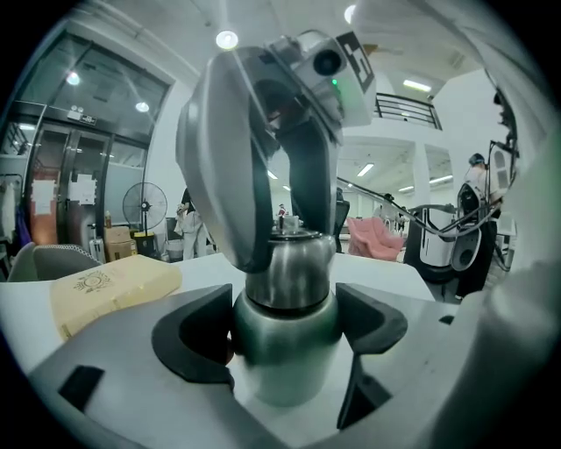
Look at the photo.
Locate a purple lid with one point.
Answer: I don't see any purple lid in this image.
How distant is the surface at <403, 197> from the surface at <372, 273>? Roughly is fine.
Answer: It's about 214 inches.
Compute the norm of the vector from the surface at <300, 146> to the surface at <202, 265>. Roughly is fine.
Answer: My estimate is 15 inches.
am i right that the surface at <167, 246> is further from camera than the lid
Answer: Yep.
